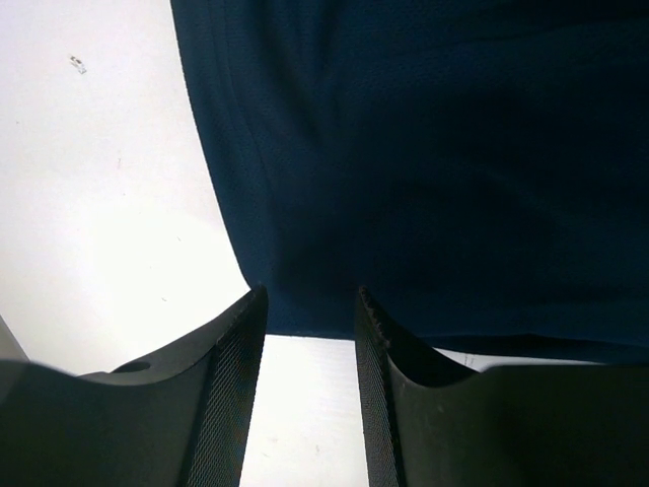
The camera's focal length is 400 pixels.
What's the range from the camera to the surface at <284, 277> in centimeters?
16.6cm
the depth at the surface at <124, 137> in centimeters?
17.0cm
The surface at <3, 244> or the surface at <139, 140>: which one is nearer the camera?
the surface at <139, 140>
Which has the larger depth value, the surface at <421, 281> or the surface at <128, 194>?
the surface at <128, 194>
